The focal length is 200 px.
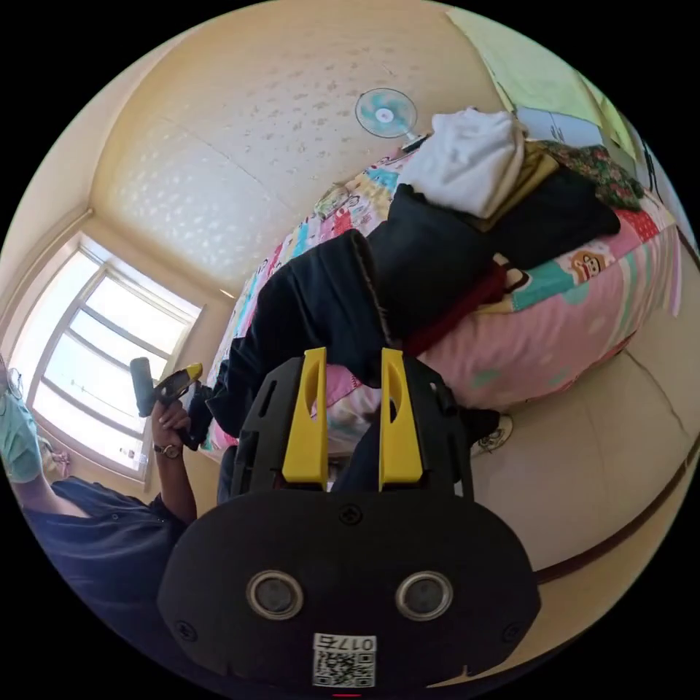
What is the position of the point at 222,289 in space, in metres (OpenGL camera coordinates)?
(-1.318, 0.697, -1.780)

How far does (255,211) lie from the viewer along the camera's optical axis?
121.7 centimetres

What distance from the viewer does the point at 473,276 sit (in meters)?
0.211

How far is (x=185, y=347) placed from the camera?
4.659 feet

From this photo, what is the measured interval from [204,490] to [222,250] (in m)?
1.972

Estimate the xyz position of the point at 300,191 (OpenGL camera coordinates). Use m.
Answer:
(-0.351, 1.157, -1.126)

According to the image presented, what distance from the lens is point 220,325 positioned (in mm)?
1724

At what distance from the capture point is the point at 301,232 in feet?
3.870

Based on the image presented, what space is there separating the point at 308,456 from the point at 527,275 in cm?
32.4

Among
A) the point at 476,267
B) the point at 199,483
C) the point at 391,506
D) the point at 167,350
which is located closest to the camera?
the point at 391,506

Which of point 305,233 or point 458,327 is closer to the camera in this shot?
point 458,327

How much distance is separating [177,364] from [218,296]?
83.6 centimetres

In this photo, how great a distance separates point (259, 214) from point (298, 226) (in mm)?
338

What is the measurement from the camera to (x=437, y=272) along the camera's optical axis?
0.712ft

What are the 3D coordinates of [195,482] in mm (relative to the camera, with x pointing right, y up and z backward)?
(-1165, -930, -1088)

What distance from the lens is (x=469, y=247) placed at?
0.642 ft

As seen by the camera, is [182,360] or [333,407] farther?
[182,360]

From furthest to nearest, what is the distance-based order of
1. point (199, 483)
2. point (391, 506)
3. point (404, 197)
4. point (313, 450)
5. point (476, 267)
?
point (199, 483) → point (404, 197) → point (476, 267) → point (313, 450) → point (391, 506)

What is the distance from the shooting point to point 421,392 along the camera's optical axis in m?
0.087

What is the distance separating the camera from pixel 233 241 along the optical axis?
140.1cm

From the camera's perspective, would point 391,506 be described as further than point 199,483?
No

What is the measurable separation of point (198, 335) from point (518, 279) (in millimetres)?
2087

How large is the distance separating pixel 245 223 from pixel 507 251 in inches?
68.96
